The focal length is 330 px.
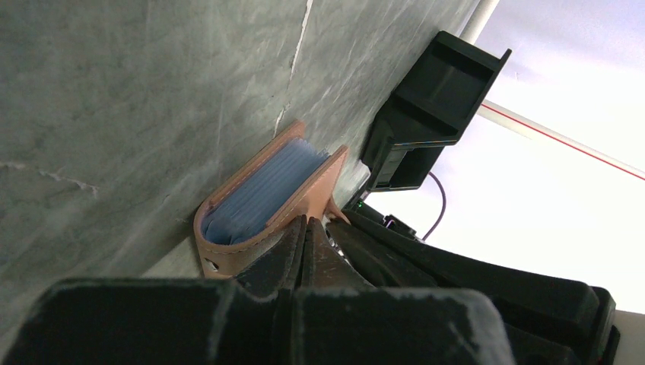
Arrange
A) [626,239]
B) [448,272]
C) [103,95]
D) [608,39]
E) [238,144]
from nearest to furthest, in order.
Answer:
[103,95], [238,144], [448,272], [608,39], [626,239]

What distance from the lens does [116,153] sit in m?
0.070

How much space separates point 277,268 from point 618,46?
2.400ft

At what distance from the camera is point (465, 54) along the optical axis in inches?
13.57

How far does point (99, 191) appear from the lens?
0.237 feet

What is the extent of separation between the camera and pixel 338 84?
17.1 centimetres

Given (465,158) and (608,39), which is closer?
(608,39)

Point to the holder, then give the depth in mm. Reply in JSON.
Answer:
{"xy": [430, 106], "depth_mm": 314}

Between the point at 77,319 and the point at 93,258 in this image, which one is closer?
the point at 77,319

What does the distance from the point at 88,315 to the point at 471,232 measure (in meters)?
0.916

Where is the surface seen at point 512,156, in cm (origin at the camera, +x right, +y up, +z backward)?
(41.4, 6.1, -70.8)

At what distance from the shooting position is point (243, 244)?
114mm

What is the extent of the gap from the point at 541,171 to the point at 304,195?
735 mm

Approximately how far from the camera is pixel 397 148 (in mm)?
307

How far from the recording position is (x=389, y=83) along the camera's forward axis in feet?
0.947

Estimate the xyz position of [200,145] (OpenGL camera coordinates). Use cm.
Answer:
(-3.5, 1.1, -9.6)

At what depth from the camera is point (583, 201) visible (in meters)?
0.681

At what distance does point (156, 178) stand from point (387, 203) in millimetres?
874
